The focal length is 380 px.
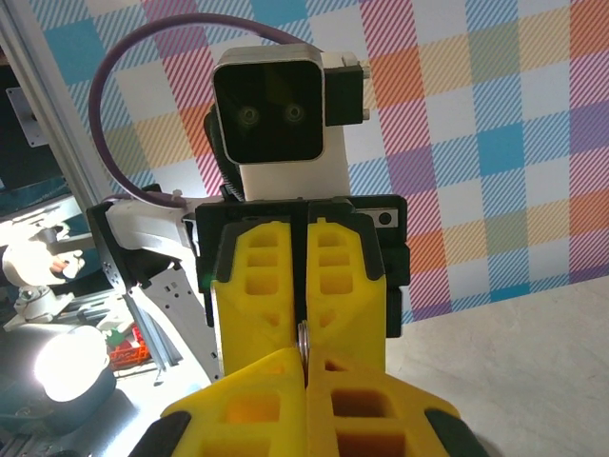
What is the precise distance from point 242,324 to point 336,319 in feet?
0.089

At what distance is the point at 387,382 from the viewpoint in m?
0.073

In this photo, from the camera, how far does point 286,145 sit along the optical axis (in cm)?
15.4

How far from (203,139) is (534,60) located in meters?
0.608

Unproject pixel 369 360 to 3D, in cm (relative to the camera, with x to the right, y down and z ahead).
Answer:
(2.0, 3.8, 10.9)

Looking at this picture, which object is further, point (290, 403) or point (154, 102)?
point (154, 102)

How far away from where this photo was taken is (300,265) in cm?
16.6

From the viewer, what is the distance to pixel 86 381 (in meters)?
0.674

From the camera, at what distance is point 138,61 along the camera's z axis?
0.636 metres

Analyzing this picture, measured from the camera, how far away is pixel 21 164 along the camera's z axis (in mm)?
849

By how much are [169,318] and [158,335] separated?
391 mm

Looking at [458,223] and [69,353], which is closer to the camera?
[69,353]

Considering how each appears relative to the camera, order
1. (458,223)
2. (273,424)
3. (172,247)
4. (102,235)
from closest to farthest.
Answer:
(273,424) → (172,247) → (102,235) → (458,223)

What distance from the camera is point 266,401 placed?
0.237 ft

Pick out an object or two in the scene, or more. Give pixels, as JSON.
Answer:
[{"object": "keyring", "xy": [304, 336]}]

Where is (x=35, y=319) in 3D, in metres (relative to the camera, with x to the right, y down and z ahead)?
(-0.798, 0.270, 1.118)

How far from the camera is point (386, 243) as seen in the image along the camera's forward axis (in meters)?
0.179

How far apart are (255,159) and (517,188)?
73.6 cm
